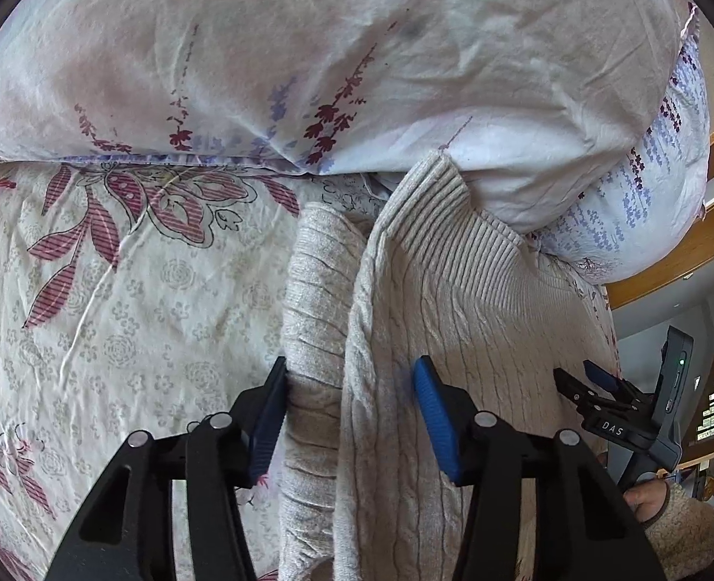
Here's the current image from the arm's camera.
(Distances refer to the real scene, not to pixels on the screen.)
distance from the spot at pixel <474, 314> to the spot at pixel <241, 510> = 170 millimetres
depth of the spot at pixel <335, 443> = 101 millimetres
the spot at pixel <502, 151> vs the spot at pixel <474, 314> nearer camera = the spot at pixel <502, 151>
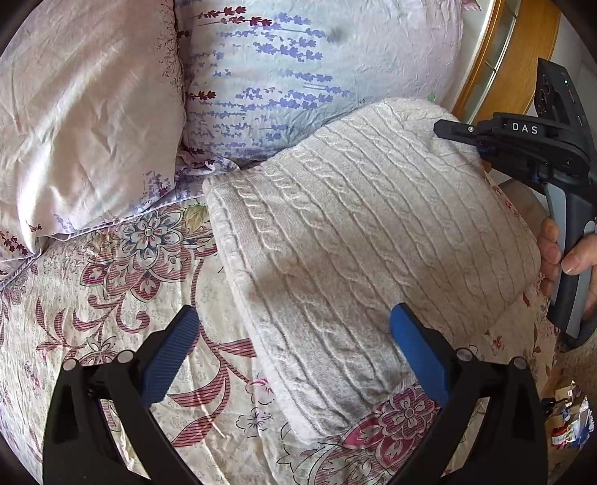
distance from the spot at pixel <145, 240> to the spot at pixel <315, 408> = 196 millimetres
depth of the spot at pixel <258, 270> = 139 millimetres
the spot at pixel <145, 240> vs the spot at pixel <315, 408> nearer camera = the spot at pixel <315, 408>
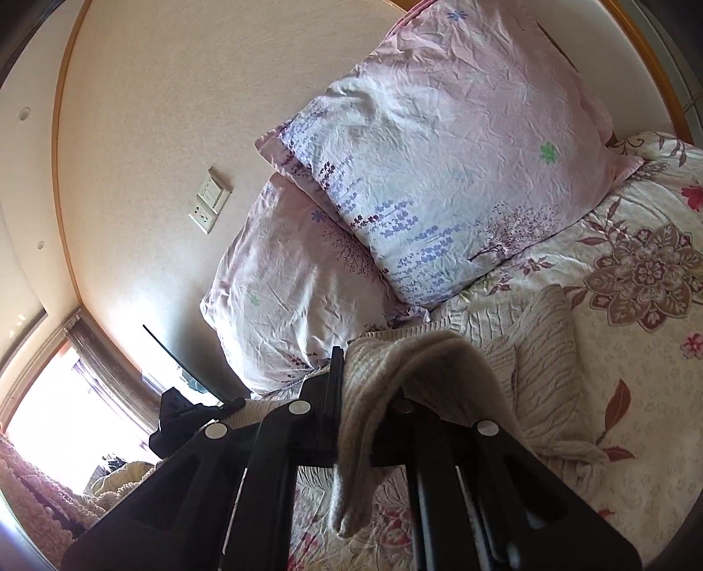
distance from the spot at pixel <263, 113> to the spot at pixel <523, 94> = 449 millimetres
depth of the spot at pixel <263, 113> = 431 millimetres
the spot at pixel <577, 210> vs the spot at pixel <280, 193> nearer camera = the spot at pixel <577, 210>
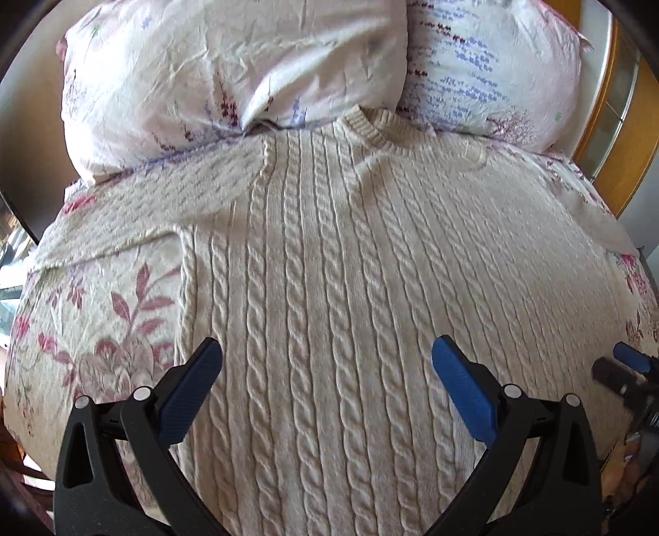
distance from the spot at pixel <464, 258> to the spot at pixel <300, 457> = 188 millimetres
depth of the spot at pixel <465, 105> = 306 millimetres
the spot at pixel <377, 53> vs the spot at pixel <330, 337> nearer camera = the spot at pixel <330, 337>
